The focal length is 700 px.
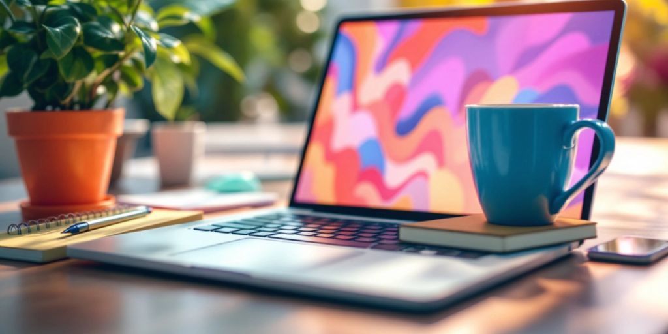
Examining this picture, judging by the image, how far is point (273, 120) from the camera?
4.48 meters

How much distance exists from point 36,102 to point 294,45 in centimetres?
348

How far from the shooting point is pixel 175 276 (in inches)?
22.3

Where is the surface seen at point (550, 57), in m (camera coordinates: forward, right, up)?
(0.80, 0.25, 0.13)

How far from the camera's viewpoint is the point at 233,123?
402 cm

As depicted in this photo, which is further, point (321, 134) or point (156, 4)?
point (156, 4)

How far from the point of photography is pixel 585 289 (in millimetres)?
518

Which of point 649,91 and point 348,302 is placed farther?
point 649,91

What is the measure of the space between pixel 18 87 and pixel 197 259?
1.26 ft

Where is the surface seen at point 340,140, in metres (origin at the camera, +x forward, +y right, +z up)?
(0.95, 0.01, 0.04)

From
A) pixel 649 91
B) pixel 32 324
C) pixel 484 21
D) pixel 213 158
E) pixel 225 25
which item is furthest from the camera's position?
pixel 225 25

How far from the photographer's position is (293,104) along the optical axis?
4.32 metres

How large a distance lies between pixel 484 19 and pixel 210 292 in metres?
0.53

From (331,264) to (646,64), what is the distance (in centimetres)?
312

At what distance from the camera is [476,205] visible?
2.59 ft

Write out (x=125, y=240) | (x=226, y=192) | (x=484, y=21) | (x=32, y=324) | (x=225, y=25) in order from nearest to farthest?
(x=32, y=324) < (x=125, y=240) < (x=484, y=21) < (x=226, y=192) < (x=225, y=25)

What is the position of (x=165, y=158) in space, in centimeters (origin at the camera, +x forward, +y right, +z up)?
(131, -32, 2)

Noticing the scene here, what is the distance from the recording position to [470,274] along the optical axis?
1.62ft

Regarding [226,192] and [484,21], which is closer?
[484,21]

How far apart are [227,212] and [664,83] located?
2.77 m

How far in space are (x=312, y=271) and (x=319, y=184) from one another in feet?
1.35

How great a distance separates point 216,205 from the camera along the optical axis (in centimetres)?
95

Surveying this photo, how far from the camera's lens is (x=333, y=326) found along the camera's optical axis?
435 mm
